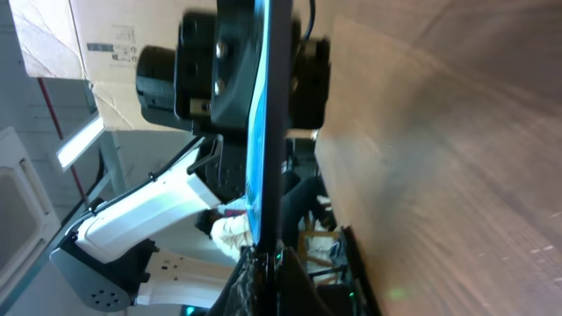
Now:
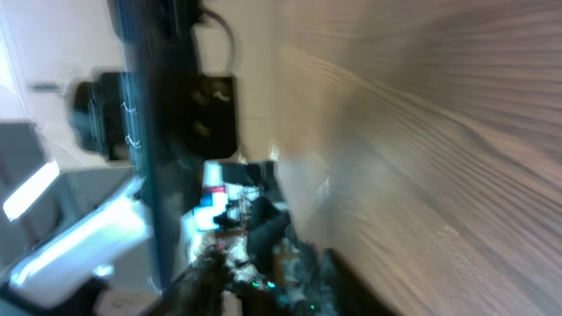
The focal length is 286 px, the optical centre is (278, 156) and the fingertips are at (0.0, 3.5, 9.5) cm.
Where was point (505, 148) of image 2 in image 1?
out of view
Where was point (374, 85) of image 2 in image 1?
[459, 71]
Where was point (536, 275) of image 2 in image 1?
out of view
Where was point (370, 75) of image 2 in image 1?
[455, 60]
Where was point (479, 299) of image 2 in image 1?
out of view
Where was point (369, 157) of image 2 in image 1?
[441, 151]
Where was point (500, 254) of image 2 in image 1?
out of view
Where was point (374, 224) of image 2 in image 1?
[436, 222]
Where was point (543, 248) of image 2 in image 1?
out of view
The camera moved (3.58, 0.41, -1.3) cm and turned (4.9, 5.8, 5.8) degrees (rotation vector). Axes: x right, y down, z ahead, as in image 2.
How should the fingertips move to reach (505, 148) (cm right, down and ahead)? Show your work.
Same point in image 1: out of view, so can't triangulate
Estimated depth: about 16.9 cm
Right of the camera: about 13.6 cm
Down from the camera: about -0.5 cm
Offset = (right, down, depth) - fingertips = (13.6, -0.5, 16.9) - (0.0, 3.5, 9.5) = (13.6, -4.0, 7.4) cm
If I closed now, would that point be between the fingertips? no
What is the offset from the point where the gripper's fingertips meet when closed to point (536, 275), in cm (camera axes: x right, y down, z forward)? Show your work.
Same point in image 1: out of view, so can't triangulate
Estimated depth: about 15.8 cm
Right of the camera: about 14.5 cm
Down from the camera: about 6.6 cm
Offset = (right, down, depth) - fingertips = (14.5, 6.6, 15.8) - (0.0, 3.5, 9.5) = (14.5, 3.1, 6.3) cm
If I closed now, would that point be between the fingertips? no
